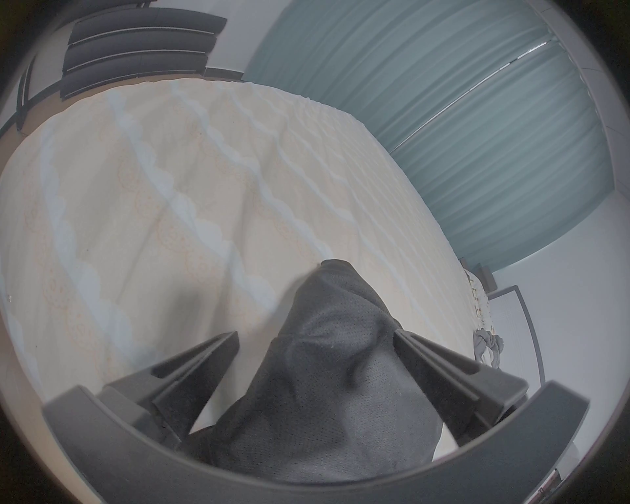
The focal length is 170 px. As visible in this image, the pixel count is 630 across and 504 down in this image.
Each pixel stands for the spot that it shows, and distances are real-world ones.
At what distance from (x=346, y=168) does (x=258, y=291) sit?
0.292 m

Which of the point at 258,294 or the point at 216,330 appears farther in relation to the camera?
the point at 258,294

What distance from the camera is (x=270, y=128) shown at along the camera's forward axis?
0.198 metres

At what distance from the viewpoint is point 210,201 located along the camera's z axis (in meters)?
0.107

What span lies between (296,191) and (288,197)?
0.018 meters

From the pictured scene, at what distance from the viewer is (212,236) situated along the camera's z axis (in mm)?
100

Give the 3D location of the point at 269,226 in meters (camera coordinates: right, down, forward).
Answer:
(-0.037, -0.021, 0.137)

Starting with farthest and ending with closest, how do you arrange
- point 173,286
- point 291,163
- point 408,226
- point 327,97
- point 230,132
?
1. point 327,97
2. point 408,226
3. point 291,163
4. point 230,132
5. point 173,286

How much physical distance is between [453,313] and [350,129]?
30.01 inches

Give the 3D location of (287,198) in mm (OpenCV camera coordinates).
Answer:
(-27, -54, 167)

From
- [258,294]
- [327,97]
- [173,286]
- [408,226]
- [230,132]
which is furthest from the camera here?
[327,97]

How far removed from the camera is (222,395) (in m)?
0.066

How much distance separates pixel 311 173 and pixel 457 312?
0.665 metres

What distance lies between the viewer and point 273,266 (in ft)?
0.409

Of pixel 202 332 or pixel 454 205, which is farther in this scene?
pixel 454 205

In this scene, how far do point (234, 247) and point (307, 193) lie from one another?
118 mm

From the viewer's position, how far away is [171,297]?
0.072m

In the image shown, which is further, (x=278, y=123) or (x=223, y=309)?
(x=278, y=123)

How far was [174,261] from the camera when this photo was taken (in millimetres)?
80

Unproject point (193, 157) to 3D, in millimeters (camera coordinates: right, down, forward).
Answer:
(-97, -77, 108)

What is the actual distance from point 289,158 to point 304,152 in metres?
0.048

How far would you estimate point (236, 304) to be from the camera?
9.5 cm

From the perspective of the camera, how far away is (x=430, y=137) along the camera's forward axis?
39.93 inches
